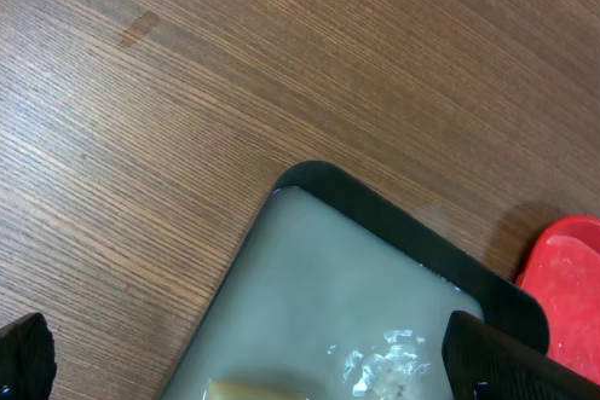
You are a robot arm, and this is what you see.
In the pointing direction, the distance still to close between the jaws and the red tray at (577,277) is 15.8 centimeters.
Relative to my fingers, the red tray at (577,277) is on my right.
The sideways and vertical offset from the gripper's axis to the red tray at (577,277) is 24.0 centimeters right and 10.6 centimeters down.
